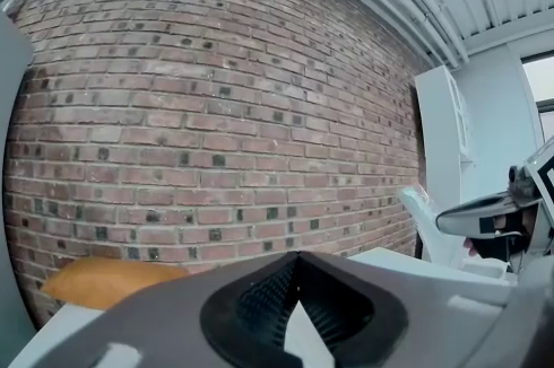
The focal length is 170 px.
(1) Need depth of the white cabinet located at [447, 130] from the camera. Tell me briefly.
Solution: I'd estimate 37.8 inches.
